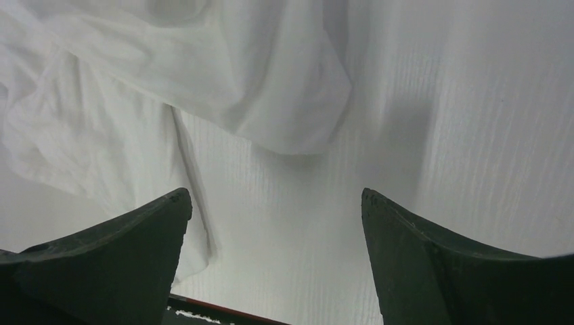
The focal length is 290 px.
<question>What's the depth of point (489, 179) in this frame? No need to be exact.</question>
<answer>16 centimeters</answer>
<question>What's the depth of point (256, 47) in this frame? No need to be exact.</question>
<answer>17 centimeters</answer>
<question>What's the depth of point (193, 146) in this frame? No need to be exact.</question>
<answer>20 centimeters</answer>
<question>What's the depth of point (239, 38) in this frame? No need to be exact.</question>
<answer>17 centimeters</answer>
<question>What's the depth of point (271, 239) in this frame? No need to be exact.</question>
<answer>20 centimeters</answer>
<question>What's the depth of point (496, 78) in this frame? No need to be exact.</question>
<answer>14 centimeters</answer>
